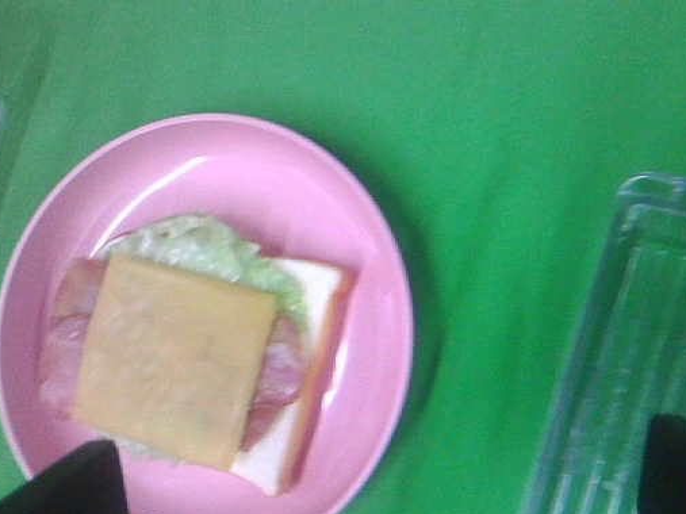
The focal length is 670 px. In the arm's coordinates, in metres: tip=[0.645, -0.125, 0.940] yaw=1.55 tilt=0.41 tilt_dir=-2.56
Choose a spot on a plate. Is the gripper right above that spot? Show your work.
Plate: pixel (244, 169)
Where the gripper would land: (462, 353)
Offset right in the picture ≈ -0.111 m
Offset up in the picture ≈ 0.091 m
Picture right, in the arm's axes = (cos(yaw), sin(yaw)) = (cos(1.55), sin(1.55)) = (0.021, 1.000)
Picture up, in the arm's axes = (-sin(yaw), cos(yaw)) = (-1.000, 0.021)
Move = offset right × picture right + offset up × picture up = -0.111 × (0.021, 1.000) + 0.091 × (-1.000, 0.021) = (-0.093, -0.109) m
Target = tip + move = (0.645, -0.125) + (-0.093, -0.109) = (0.552, -0.234) m
Length of the move = √((-0.093)² + (-0.109)²) = 0.143 m
Lined up (within 0.02 m)? 0.143 ≥ 0.02, so no
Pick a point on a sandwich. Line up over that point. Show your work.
Sandwich: pixel (190, 344)
Where the gripper would land: (462, 353)
Offset right in the picture ≈ -0.122 m
Offset up in the picture ≈ 0.005 m
Picture right, in the arm's axes = (cos(yaw), sin(yaw)) = (cos(1.55), sin(1.55)) = (0.021, 1.000)
Picture up, in the arm's axes = (-sin(yaw), cos(yaw)) = (-1.000, 0.021)
Move = offset right × picture right + offset up × picture up = -0.122 × (0.021, 1.000) + 0.005 × (-1.000, 0.021) = (-0.008, -0.122) m
Target = tip + move = (0.645, -0.125) + (-0.008, -0.122) = (0.637, -0.247) m
Length of the move = √((-0.008)² + (-0.122)²) = 0.122 m
Lined up already (within 0.02 m)? 0.122 ≥ 0.02, so no
